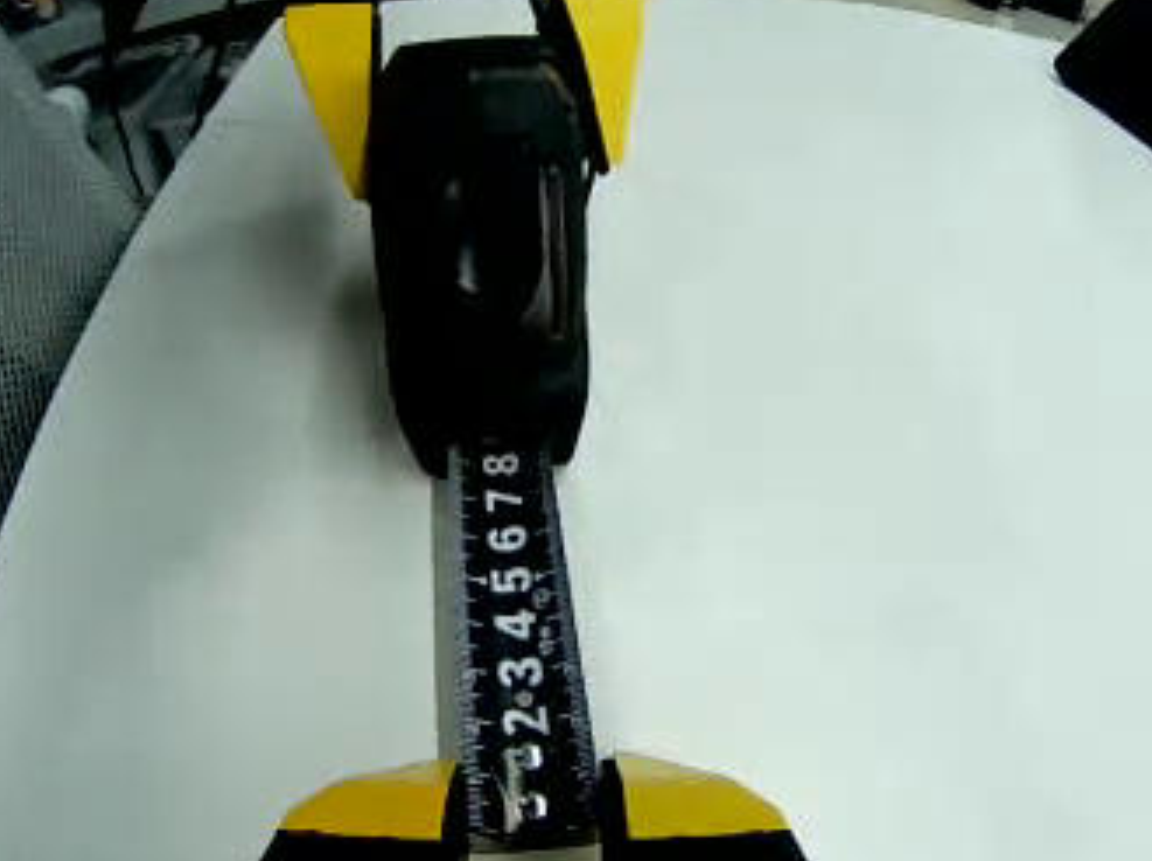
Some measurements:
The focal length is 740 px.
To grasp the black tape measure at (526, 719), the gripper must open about 0.022 m.
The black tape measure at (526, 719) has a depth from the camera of 0.126 m.
